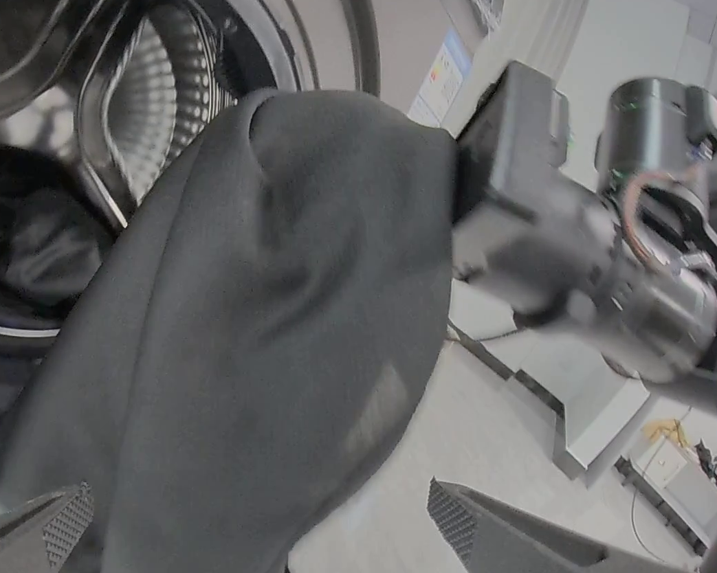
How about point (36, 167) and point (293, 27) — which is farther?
point (36, 167)

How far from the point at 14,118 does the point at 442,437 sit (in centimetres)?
135.6

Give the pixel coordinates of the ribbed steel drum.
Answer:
(145, 72)

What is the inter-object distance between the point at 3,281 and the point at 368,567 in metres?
0.736

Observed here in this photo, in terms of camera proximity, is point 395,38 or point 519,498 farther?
point 519,498

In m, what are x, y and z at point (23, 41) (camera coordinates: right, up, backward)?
(-0.330, 0.280, -0.224)

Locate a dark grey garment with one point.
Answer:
(254, 360)

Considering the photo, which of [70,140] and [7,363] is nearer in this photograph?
[7,363]

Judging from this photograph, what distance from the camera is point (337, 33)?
0.221 metres

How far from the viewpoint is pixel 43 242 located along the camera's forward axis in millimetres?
227

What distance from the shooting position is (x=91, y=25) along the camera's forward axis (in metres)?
0.275

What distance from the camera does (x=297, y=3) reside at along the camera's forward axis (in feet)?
0.619

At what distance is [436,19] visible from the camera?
0.897 feet

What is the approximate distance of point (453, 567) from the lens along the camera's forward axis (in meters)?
0.679

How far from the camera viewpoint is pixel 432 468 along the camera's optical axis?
993 mm

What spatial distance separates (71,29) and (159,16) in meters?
0.120

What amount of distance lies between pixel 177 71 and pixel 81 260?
0.318m

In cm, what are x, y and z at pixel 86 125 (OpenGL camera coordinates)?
(-31.0, 20.5, -32.4)

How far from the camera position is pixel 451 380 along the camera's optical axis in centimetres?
178.3
